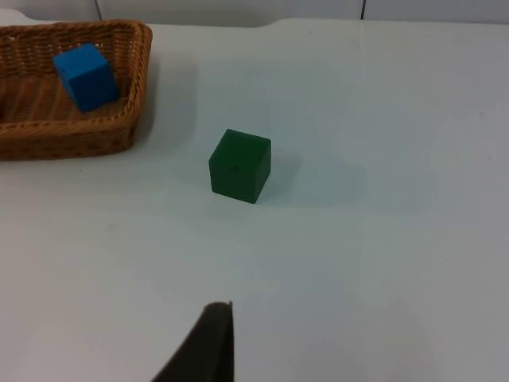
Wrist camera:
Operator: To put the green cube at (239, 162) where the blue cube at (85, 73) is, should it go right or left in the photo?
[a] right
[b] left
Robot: [b]
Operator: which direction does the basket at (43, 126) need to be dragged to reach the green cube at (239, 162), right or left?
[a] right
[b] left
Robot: [a]
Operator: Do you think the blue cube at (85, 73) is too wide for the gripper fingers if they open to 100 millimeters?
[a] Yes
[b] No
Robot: [b]
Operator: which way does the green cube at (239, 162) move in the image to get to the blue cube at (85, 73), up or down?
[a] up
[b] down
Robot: [a]
